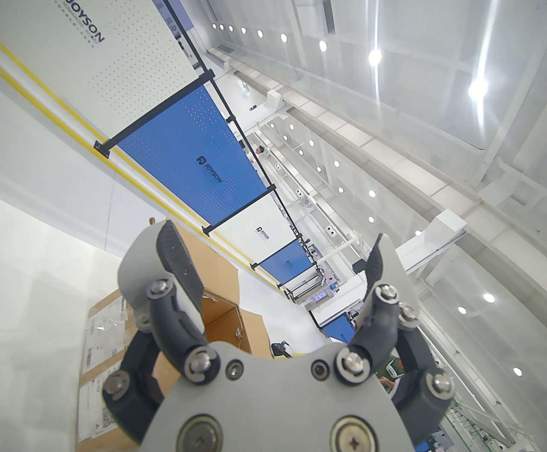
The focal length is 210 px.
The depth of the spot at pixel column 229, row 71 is 7.69 metres.
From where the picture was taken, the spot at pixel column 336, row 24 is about 4.16 metres away.
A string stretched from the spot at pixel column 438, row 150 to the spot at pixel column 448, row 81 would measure 1.32 metres.
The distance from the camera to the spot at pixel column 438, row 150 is 3.97 metres.
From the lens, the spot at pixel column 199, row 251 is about 0.50 metres away.
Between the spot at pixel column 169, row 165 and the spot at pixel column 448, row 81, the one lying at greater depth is the spot at pixel column 448, row 81.
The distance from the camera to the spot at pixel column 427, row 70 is 3.25 metres.
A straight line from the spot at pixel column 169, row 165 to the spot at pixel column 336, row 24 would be 4.91 metres long.
